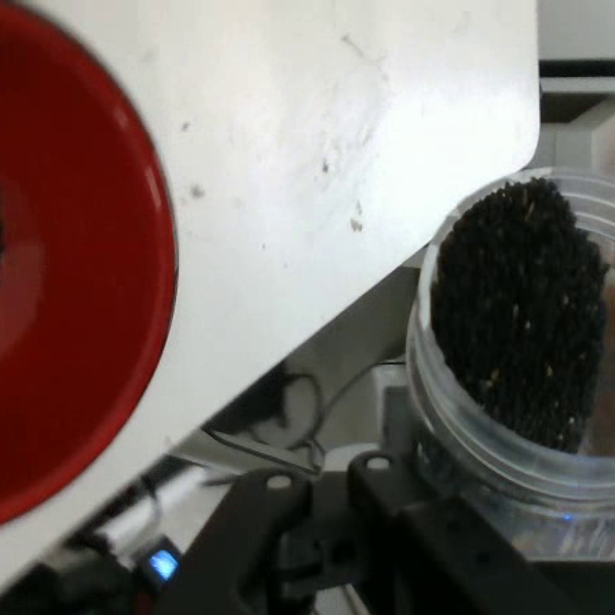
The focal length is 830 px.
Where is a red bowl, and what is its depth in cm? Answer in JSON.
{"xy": [92, 315], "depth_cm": 30.2}
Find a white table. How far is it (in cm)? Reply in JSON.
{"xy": [347, 152], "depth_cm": 48.0}
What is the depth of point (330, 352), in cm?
137.2
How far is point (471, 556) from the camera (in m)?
0.109
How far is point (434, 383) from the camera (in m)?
0.160
